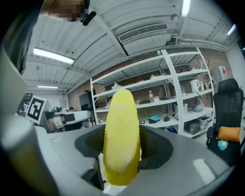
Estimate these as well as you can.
I need to know if the surface at (146, 99) is closer than 0.6 m to the camera.
(A) Yes
(B) No
=> B
Where along the depth axis is the surface at (95, 90), counting from the camera?
(A) 1.39 m
(B) 2.35 m
(C) 3.98 m
(D) 6.75 m
=> B
Could you tell me how far apart the surface at (145, 89) and the surface at (95, 90) really are?
(A) 1.23 m
(B) 1.99 m
=> B
Need the closer of the surface at (87, 72) and the surface at (87, 50) to the camera.
(A) the surface at (87, 72)
(B) the surface at (87, 50)
=> B
Find the depth of the surface at (94, 81).
(A) 0.77 m
(B) 1.49 m
=> B
In this picture, how far from the camera is the surface at (86, 82)?
(A) 2.63 m
(B) 1.66 m
=> A
Tell me how far into the scene the surface at (145, 89) sits, measured from the camera.
(A) 1.56 m
(B) 6.34 m
(C) 3.15 m
(D) 12.80 m
=> A
